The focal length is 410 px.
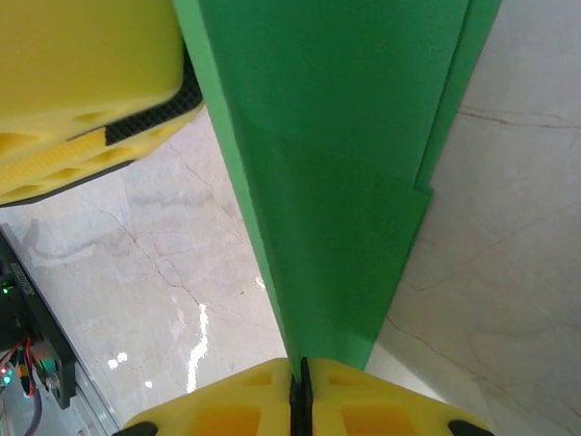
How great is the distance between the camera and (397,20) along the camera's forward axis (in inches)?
2.75

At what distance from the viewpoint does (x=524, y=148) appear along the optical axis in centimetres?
7.0

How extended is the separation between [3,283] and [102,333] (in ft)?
0.559

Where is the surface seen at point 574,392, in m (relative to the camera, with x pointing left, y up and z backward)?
(-0.051, -0.032, -0.072)

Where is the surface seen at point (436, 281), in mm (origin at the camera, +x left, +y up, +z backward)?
(-31, -14, -87)

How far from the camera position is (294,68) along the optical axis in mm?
68

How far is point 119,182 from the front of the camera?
7.39 inches

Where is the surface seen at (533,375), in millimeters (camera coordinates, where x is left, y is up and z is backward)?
(-47, -30, -77)

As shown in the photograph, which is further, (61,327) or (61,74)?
(61,327)

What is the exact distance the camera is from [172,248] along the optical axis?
0.166 meters

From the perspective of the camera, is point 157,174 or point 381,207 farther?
point 157,174

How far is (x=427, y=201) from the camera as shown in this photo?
0.274 feet

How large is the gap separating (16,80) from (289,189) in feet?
0.142

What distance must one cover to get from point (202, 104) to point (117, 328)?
19.5 centimetres

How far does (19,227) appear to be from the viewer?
0.350 m

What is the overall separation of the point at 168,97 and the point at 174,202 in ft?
0.315

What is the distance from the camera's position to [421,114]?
0.256ft

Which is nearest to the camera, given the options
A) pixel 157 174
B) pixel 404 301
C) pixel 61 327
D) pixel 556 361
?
pixel 556 361

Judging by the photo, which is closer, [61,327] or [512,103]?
[512,103]

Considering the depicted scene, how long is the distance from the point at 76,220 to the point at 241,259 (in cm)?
15.3

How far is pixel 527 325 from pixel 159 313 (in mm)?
155

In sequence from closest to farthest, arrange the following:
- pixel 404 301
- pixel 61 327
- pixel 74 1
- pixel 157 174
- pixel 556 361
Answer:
pixel 74 1
pixel 556 361
pixel 404 301
pixel 157 174
pixel 61 327

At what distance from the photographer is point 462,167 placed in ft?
0.256
